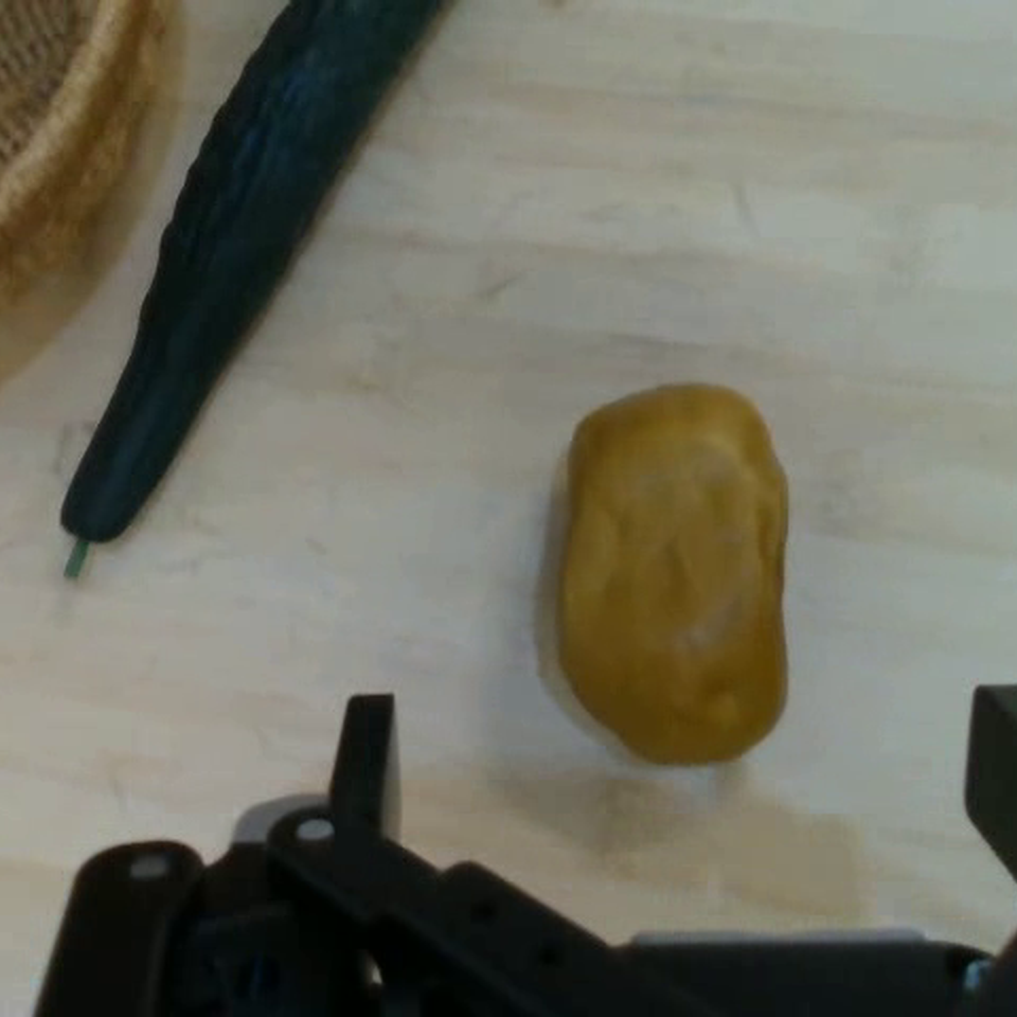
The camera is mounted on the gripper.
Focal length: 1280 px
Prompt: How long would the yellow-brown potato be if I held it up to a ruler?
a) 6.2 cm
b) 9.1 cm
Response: b

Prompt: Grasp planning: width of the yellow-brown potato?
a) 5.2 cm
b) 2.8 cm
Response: a

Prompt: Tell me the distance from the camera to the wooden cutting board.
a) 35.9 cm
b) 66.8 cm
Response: a

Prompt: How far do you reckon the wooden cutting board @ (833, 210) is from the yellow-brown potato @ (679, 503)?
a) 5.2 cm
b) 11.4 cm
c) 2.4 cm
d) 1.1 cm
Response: b

